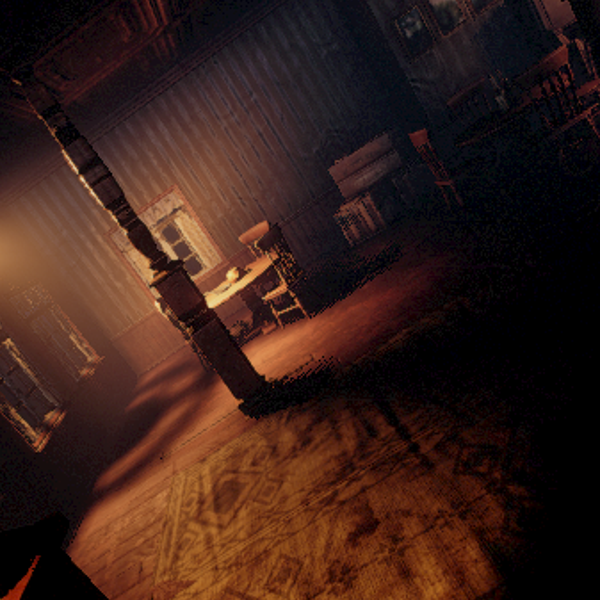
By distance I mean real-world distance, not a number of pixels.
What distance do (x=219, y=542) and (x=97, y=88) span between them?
6.34 m

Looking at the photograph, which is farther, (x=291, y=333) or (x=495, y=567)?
(x=291, y=333)

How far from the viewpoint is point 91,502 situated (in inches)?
236

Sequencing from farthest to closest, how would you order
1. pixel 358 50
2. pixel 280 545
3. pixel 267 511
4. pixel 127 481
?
pixel 358 50
pixel 127 481
pixel 267 511
pixel 280 545

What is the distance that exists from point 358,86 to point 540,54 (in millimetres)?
2745

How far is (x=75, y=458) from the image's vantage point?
257 inches

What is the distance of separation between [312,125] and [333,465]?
24.5ft

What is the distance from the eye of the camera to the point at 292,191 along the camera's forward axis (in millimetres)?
10282

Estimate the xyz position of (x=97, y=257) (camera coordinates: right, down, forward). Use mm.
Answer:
(-3643, -745, 9996)

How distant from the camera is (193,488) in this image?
4829 mm

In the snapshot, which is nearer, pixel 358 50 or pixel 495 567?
pixel 495 567

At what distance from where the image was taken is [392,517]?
10.2 ft

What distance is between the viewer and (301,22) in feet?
32.2

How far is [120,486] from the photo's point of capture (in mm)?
5946

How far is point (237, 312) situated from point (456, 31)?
18.0ft

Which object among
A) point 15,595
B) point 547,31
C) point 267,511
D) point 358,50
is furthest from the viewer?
point 358,50

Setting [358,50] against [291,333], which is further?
[358,50]

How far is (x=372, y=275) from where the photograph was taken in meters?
7.49

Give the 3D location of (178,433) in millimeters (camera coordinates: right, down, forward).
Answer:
(-1414, 1557, 6397)

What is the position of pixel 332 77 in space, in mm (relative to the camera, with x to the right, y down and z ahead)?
(489, -3685, 10034)

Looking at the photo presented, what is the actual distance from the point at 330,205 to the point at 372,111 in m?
1.70

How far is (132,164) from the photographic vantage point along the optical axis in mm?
9810

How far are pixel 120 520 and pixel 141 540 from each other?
71 centimetres
